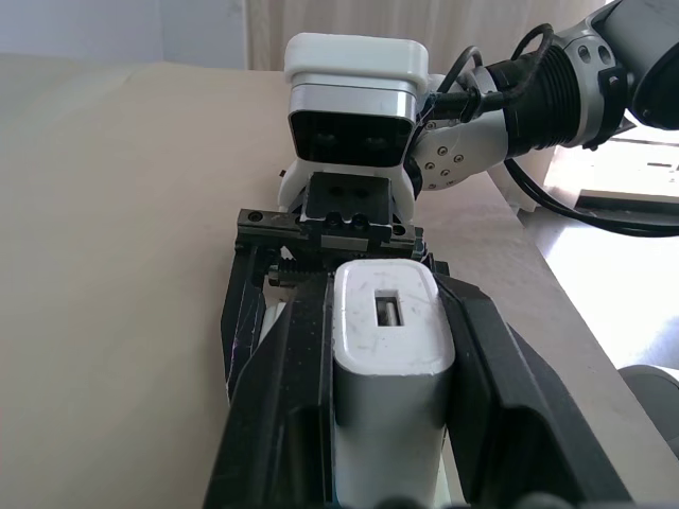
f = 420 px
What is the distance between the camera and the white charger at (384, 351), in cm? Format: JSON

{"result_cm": 7.4}

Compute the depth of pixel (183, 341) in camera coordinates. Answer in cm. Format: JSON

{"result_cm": 19.2}

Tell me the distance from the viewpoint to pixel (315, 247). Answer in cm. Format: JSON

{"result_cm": 17.3}

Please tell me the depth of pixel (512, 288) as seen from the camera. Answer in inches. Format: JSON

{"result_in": 9.5}

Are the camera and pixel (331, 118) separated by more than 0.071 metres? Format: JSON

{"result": true}

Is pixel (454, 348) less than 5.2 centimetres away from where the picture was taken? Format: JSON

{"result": false}

